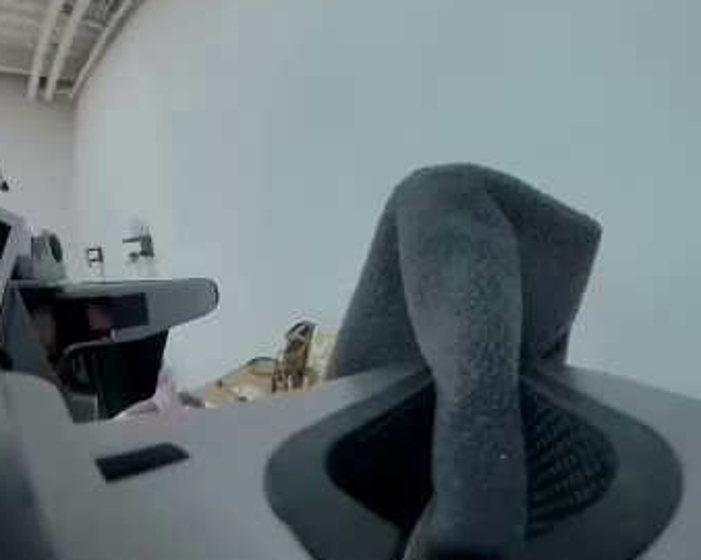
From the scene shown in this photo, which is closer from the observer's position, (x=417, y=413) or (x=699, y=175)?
(x=417, y=413)

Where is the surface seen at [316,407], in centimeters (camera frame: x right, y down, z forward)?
(-1.0, 3.2, 8.3)

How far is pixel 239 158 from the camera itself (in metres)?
0.840

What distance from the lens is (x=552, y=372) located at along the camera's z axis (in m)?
0.083

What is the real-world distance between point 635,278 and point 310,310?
706mm

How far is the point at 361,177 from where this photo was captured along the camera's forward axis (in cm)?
63.3

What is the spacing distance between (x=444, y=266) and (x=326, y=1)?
0.802 meters

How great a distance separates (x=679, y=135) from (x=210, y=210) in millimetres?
1144

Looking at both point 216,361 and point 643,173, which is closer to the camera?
point 643,173

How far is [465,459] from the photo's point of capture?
88 millimetres

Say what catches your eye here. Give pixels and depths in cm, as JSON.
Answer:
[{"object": "cloth", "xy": [478, 291], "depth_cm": 9.0}]

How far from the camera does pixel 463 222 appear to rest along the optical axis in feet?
0.306

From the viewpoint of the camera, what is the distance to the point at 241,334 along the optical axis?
3.387ft

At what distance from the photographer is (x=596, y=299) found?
41.4 centimetres

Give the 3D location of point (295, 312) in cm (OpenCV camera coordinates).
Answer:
(-13.9, 8.1, 85.3)

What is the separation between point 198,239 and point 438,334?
1.087 m

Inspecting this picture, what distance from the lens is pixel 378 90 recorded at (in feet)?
1.838

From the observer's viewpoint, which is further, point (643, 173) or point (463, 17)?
point (463, 17)
